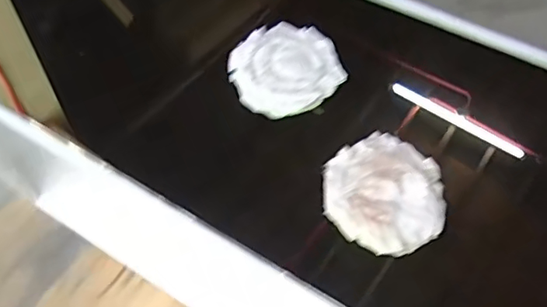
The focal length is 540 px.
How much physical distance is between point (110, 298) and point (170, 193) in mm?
1137

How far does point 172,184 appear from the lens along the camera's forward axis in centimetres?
244.2

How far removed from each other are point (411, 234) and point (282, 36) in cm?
42.5

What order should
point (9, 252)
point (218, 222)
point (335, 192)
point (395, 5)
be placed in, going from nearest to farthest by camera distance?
point (335, 192) → point (395, 5) → point (9, 252) → point (218, 222)

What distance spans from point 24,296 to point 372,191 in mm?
952

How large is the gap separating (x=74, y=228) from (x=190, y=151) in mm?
1044

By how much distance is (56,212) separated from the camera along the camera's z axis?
4.693ft

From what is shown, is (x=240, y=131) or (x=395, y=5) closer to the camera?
(x=395, y=5)

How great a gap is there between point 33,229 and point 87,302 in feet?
0.779

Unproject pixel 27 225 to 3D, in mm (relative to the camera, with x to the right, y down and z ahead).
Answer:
(-629, 184, 1376)

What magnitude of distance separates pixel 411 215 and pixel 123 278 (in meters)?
0.869

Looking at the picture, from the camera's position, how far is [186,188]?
95.99 inches

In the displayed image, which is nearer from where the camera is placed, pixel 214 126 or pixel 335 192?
pixel 335 192

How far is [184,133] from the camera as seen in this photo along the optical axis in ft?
7.985

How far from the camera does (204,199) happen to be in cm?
245.7

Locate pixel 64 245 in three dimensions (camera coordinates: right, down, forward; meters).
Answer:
(-0.550, 0.243, 1.418)

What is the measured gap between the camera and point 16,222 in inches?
53.60

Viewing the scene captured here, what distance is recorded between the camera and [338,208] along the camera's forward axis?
31.20 inches

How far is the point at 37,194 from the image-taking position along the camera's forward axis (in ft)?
4.712

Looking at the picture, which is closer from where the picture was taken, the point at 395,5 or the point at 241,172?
the point at 395,5

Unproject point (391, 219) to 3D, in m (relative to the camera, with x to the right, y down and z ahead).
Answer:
(0.170, 0.096, 0.777)

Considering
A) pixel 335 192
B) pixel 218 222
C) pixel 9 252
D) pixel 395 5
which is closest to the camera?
pixel 335 192

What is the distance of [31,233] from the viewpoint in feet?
4.506
